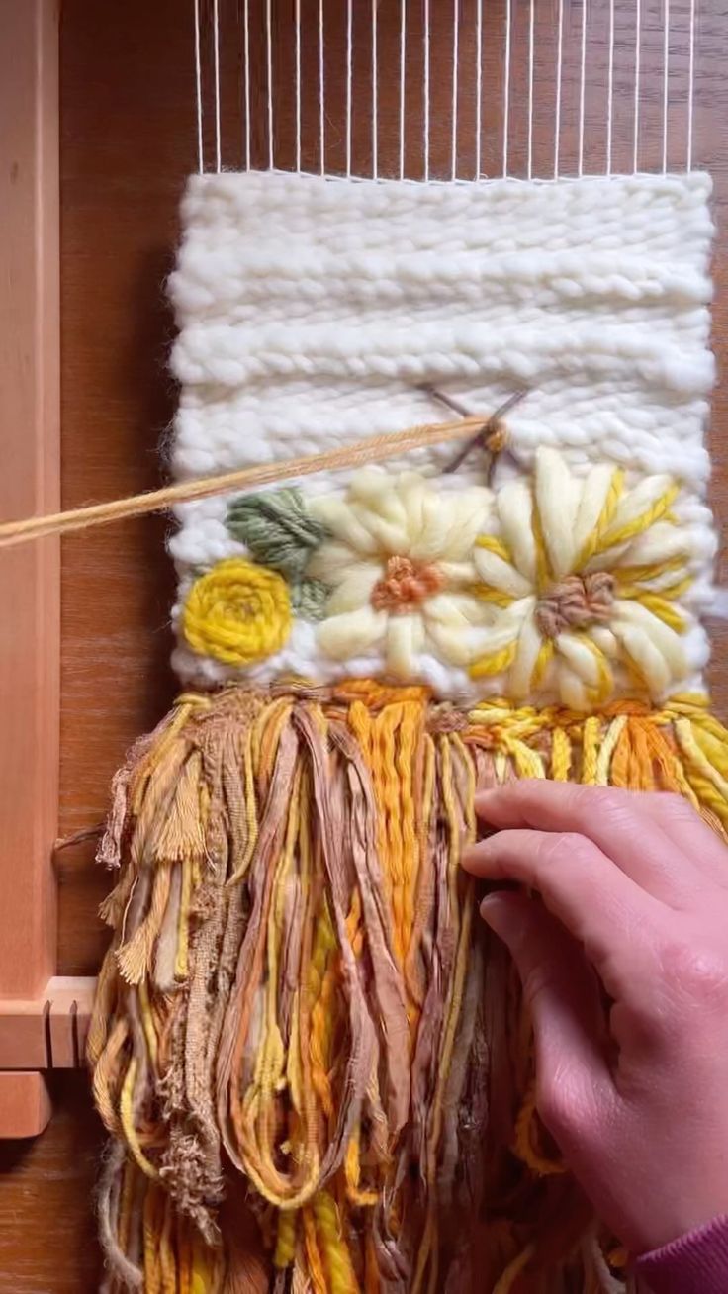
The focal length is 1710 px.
Operator: Could you tell me the width of the green woven leaf @ (277, 529) in cm? No need to be exact. Digits only.
Robot: 3
Operator: How wide should I open the fingers to get around the woven flower @ (582, 584) in cm? No need to be exact. Digits only.
Robot: 7
Operator: Depth of the green woven leaf @ (277, 529) from the viewer in cm? No need to be exact. Digits only.
Robot: 61
